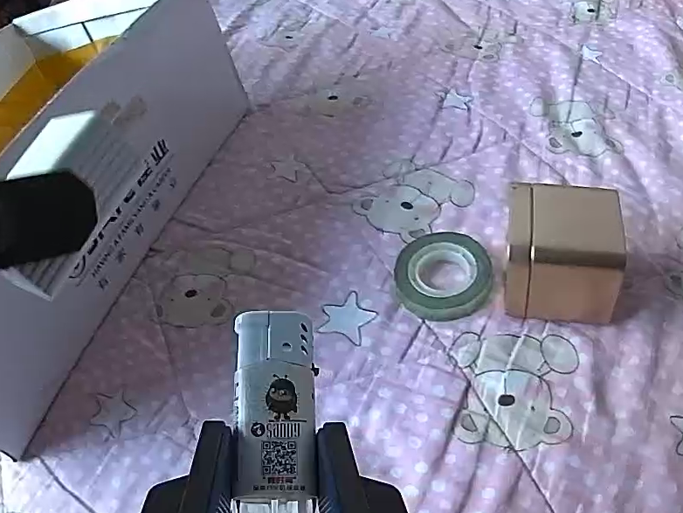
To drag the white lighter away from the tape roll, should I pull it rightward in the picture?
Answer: no
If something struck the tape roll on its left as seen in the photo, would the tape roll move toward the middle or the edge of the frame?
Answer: the edge
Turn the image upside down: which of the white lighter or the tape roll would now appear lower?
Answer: the tape roll
